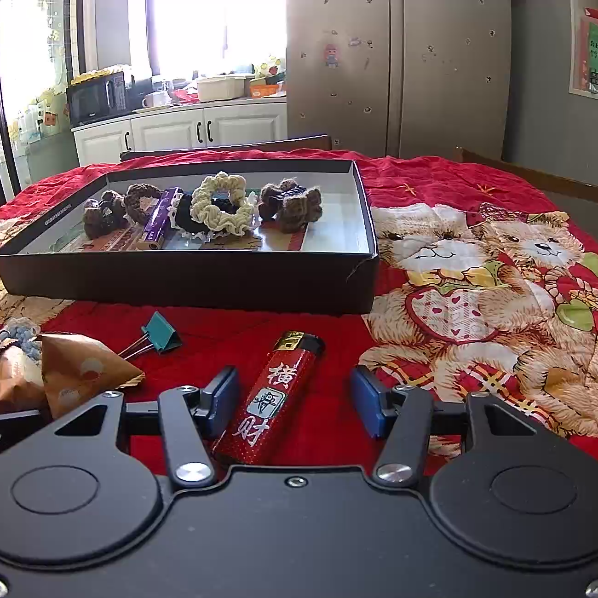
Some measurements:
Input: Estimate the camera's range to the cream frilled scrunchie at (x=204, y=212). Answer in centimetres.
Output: ~26.3 cm.
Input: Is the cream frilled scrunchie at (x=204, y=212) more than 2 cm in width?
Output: Yes.
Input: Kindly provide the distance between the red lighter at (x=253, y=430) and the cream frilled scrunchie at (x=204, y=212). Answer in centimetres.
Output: ~18.5 cm.
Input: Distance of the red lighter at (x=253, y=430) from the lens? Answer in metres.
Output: ~0.134 m.
